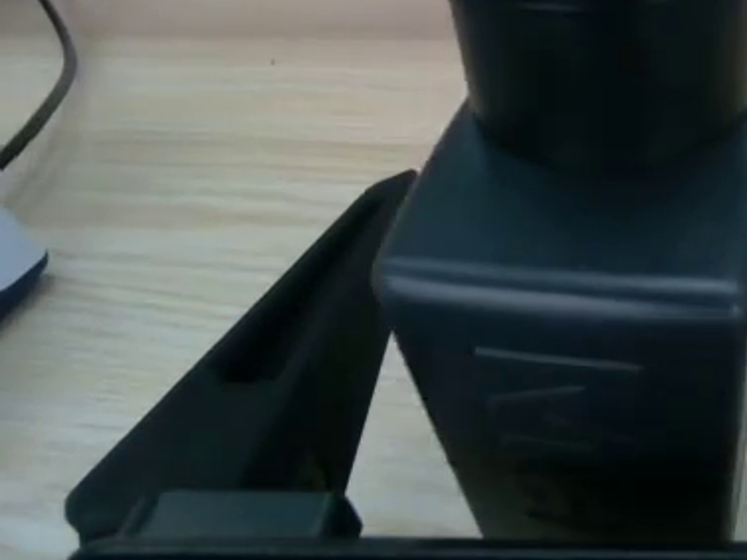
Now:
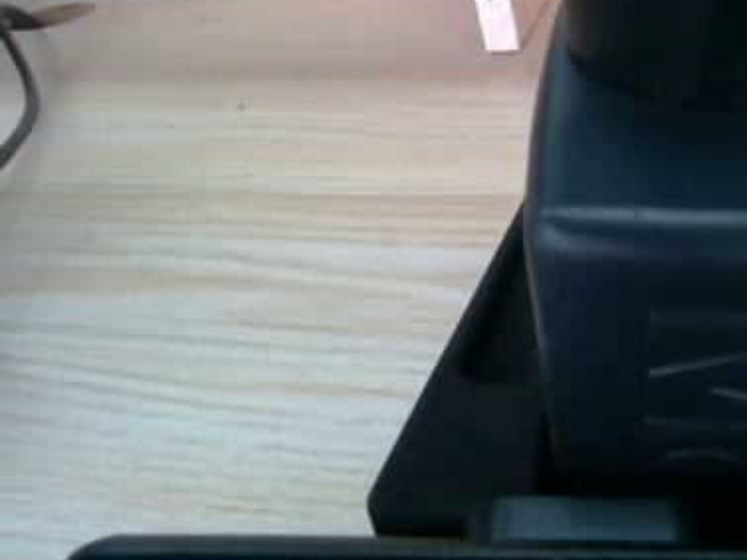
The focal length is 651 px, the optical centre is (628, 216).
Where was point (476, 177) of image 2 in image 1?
hidden
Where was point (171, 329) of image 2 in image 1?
[227, 260]
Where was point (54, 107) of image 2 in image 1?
[90, 61]
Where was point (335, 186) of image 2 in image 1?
[370, 136]
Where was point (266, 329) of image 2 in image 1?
hidden
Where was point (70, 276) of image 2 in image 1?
[125, 213]
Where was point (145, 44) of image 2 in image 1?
[172, 2]
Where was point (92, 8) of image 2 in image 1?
out of view
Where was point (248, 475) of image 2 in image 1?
hidden
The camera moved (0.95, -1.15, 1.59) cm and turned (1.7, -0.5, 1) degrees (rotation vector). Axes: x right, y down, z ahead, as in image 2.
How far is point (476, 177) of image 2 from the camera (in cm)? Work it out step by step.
In image 1: hidden, so can't triangulate
Depth by eye ≈ 24.5 cm
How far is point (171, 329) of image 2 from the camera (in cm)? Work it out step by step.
In image 1: (227, 260)
Lens distortion: small
Without the rotation = (227, 260) rotated by (-1.7, 0.5, -1) degrees = (235, 286)
Shift in x = 235 − 171 = 64 px
Pixels from centre = 235 − 628 = -393 px
Depth = (focal length × move right − pixels from centre × move ahead) ÷ shift = (651 × 0.95 − (-393) × 1.59) ÷ 64 = (618.45 − (-624.87)) ÷ 64 = 1243.32 ÷ 64 = 19.4 cm
